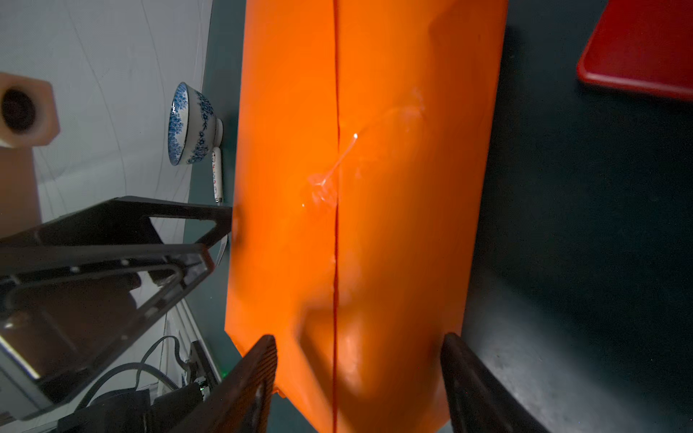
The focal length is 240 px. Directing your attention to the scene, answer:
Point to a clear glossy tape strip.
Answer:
(326, 179)

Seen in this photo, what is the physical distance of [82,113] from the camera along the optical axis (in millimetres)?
416

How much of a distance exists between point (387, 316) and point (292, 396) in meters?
0.068

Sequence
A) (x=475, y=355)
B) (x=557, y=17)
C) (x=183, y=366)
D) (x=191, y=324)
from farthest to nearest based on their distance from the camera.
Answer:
(x=191, y=324) → (x=183, y=366) → (x=557, y=17) → (x=475, y=355)

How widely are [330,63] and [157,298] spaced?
146mm

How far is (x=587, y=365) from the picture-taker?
103 mm

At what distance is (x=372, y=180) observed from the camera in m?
0.083

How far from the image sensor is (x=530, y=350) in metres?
0.116

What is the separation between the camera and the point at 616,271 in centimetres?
9.9

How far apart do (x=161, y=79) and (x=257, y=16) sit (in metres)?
0.494

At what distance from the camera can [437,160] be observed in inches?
3.34

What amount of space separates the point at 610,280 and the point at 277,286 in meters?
0.145

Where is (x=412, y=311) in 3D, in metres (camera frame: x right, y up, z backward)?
(0.020, -0.035, -0.088)

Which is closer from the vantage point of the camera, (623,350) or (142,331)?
(623,350)

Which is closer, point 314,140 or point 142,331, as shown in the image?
point 314,140

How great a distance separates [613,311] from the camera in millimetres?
99

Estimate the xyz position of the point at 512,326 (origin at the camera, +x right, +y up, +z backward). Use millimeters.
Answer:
(78, -55, -122)

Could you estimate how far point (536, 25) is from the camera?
0.396 feet
